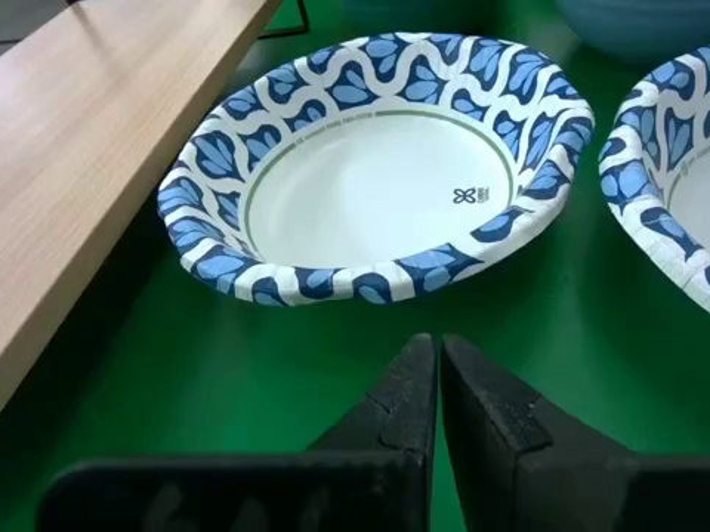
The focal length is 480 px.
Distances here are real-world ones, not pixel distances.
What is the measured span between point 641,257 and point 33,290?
22.2 cm

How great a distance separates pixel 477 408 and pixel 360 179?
18.4 centimetres

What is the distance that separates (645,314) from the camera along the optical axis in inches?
6.33

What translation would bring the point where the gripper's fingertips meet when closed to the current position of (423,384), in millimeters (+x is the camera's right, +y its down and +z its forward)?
(-8, -1, -31)

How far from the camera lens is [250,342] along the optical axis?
0.630 feet

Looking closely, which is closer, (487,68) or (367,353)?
(367,353)

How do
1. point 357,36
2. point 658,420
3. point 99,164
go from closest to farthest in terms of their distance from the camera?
point 658,420 → point 99,164 → point 357,36

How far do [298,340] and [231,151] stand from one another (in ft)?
0.344

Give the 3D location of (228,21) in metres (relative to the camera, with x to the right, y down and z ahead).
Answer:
(-0.081, -0.159, 0.319)

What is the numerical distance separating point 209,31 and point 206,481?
33.2 cm

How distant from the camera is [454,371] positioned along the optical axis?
84 millimetres

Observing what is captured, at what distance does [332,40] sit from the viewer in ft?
1.213

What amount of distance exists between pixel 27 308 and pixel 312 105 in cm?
16.4

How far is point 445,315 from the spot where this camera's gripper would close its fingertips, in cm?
7.4

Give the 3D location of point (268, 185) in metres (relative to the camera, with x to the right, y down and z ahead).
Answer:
(-0.043, -0.041, 0.247)

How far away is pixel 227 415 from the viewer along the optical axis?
17.2cm

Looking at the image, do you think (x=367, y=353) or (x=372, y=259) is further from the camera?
(x=372, y=259)

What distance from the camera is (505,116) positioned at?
22.1 centimetres

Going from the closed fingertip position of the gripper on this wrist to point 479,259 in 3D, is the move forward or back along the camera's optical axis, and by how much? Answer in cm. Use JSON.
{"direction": "forward", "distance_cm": 3.1}

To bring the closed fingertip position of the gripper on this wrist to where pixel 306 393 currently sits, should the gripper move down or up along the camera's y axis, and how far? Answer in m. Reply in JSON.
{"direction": "down", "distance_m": 0.025}

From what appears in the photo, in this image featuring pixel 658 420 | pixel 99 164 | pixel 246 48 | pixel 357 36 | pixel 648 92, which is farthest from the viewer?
pixel 357 36

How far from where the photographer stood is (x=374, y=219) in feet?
0.721

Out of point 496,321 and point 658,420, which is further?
point 496,321

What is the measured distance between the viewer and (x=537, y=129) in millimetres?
196

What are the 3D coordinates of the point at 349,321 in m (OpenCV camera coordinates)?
(-0.002, 0.022, 0.188)

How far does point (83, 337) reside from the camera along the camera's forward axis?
0.215 m

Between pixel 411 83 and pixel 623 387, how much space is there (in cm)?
18.4
